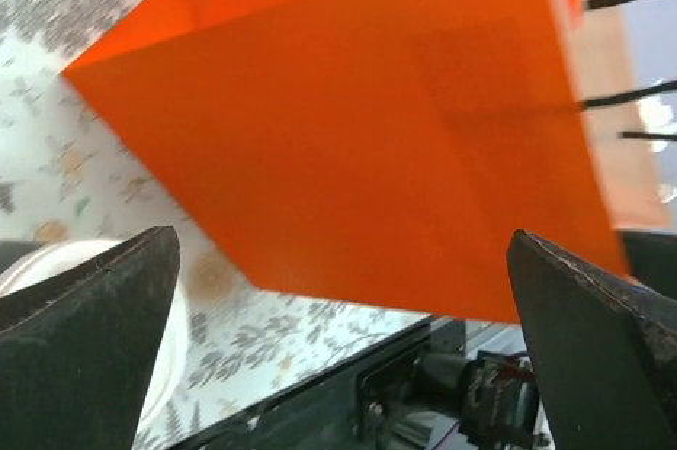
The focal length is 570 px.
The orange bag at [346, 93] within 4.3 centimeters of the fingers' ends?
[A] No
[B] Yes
A
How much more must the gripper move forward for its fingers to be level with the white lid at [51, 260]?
2.6 centimeters
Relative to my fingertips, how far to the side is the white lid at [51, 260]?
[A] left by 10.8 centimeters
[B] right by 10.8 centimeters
A
